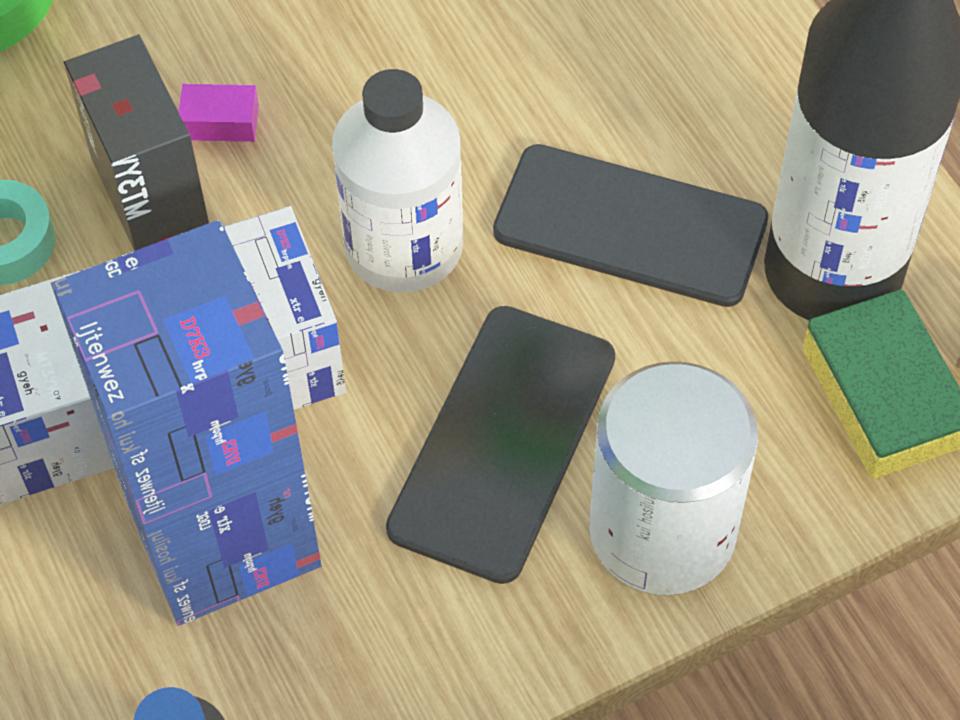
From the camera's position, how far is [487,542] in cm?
103.3

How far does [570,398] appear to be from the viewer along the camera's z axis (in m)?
1.07

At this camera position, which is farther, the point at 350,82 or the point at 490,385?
the point at 350,82

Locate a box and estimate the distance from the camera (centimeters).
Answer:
[137,142], 106.3 centimeters

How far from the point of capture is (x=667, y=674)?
101.9 cm

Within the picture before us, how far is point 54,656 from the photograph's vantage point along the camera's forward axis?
101.3cm

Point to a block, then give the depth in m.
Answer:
(219,112), 1.161 m

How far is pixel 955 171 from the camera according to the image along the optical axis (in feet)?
6.34

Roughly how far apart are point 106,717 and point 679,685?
76.5 centimetres

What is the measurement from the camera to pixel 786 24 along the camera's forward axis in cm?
121.2

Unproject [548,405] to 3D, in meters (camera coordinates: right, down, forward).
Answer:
(0.036, 0.024, 1.073)

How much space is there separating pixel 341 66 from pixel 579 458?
290 millimetres

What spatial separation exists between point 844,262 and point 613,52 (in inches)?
8.87

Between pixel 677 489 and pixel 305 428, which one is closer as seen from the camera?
pixel 677 489

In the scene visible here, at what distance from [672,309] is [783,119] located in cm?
14.5

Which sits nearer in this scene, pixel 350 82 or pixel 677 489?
pixel 677 489

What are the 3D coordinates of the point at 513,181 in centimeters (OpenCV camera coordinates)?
(1.9, -9.9, 114.6)

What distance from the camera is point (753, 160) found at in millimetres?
1162

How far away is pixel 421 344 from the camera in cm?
110.2
